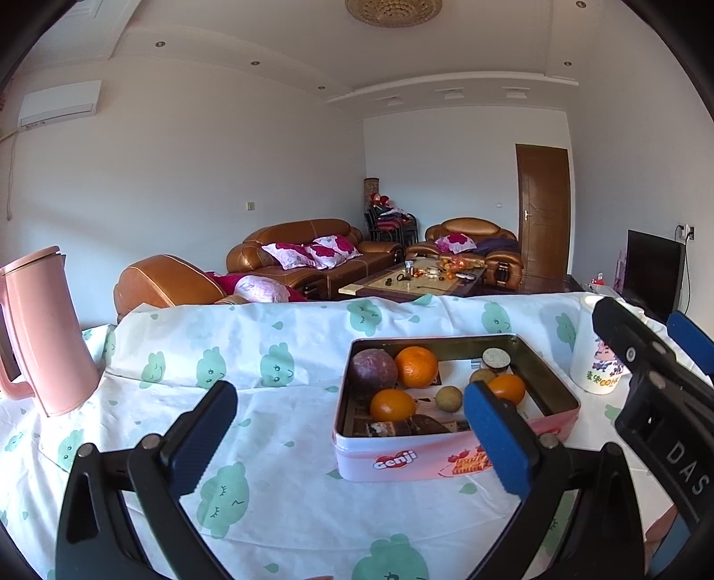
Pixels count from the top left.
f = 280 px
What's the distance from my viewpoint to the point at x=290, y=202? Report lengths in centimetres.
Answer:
roughly 320.8 centimetres
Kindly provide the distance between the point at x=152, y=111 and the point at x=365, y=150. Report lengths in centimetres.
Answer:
roughly 373.1 centimetres
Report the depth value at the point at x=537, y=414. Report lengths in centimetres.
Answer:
roughly 20.5 centimetres
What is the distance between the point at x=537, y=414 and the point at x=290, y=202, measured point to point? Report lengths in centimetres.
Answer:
roughly 343.4 centimetres
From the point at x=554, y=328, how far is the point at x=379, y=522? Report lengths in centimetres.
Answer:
roughly 33.8 centimetres
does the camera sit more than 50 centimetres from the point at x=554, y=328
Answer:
no
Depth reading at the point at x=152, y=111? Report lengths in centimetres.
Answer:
roughly 149.8 centimetres
